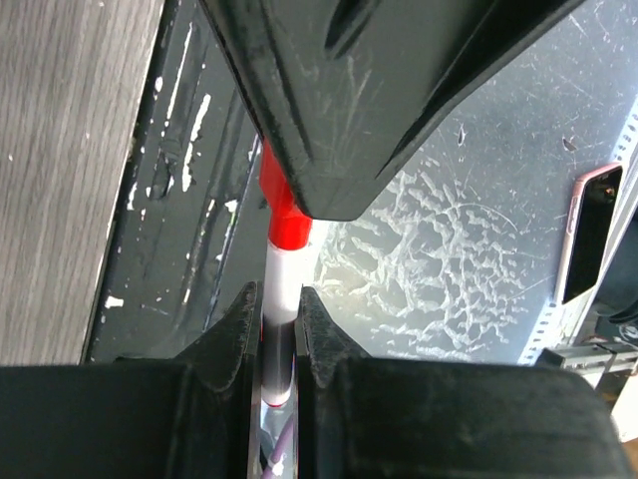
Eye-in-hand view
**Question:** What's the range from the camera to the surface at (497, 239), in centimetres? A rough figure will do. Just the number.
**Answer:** 40

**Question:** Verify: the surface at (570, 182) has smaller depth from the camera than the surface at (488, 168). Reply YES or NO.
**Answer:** NO

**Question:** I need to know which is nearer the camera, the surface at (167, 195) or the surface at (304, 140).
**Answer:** surface at (304, 140)

